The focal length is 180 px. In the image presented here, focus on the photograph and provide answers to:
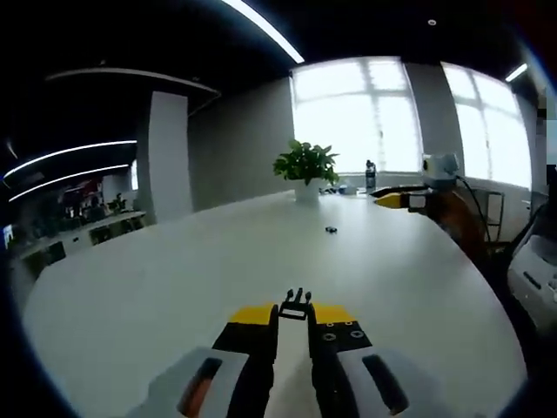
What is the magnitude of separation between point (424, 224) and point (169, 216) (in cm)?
330.0

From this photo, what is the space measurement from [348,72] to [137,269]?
3.242 metres

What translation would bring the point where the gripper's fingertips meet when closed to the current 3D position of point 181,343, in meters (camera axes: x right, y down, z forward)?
(-0.104, 0.077, 0.007)

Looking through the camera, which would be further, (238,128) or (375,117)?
(238,128)

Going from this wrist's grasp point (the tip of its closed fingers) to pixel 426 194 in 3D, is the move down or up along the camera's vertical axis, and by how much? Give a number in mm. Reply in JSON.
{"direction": "up", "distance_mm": 92}

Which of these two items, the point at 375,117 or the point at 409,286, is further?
the point at 375,117

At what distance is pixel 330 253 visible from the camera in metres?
0.351

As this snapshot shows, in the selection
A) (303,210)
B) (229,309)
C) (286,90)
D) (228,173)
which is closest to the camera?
(229,309)

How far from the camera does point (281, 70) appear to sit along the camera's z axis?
2470 millimetres

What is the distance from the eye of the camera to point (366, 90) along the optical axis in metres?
2.069

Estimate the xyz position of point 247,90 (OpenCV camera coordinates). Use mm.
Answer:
(-722, -2353, 2777)

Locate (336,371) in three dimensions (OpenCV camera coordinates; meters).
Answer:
(0.017, 0.052, 0.044)

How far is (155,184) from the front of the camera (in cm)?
240.9

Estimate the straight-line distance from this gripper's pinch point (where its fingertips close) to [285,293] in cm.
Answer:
12.0

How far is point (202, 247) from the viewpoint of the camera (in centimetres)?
44.2

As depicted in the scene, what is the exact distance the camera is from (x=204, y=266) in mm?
325

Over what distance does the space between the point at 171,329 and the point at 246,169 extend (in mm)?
3146

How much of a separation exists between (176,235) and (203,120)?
3.701 meters

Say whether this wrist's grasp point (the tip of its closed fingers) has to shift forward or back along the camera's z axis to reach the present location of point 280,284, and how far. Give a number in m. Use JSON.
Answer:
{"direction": "forward", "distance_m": 0.133}

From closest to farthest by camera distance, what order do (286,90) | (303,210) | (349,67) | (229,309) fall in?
(229,309) → (303,210) → (349,67) → (286,90)

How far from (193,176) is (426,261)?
4181 millimetres

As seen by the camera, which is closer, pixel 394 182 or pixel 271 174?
pixel 394 182

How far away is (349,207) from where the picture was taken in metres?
0.803

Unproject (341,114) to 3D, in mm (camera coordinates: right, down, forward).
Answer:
(814, -1522, 2349)

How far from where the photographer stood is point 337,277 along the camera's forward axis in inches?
10.20

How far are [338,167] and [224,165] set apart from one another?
2.069 meters

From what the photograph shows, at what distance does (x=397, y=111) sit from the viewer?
6.410ft
